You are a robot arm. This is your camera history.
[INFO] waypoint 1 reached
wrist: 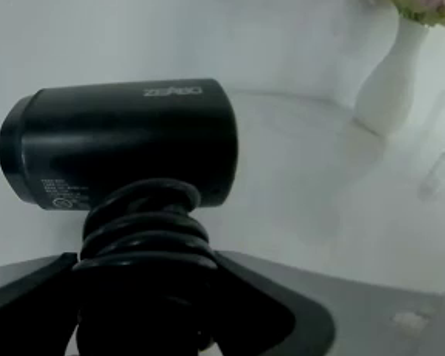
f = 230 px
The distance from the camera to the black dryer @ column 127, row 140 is 3.6 inches.
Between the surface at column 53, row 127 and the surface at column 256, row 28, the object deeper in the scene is the surface at column 256, row 28.
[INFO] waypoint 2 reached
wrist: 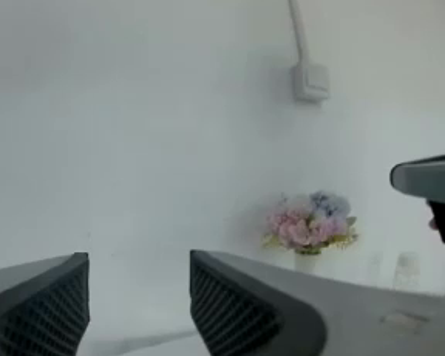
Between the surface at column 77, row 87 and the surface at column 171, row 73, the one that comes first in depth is the surface at column 77, row 87.
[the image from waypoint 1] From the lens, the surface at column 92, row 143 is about 3.4 inches away.
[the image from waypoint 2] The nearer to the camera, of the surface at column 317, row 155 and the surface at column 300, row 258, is the surface at column 300, row 258.
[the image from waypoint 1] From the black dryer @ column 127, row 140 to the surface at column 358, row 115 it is 18.5 inches.
